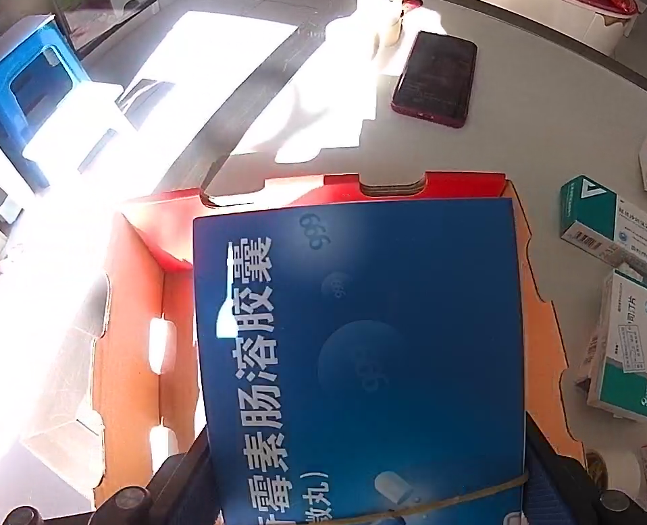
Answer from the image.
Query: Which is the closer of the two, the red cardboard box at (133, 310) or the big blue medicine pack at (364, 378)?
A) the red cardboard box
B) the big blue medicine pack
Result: B
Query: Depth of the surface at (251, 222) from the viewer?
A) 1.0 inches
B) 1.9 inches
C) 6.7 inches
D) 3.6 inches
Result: D
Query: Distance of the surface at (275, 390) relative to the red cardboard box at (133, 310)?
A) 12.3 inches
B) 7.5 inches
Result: B
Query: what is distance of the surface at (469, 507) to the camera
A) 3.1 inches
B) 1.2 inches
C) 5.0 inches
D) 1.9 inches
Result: A
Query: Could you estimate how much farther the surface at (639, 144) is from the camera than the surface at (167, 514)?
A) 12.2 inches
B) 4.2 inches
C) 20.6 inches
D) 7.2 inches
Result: A
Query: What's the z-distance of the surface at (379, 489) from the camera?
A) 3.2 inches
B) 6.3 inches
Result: A
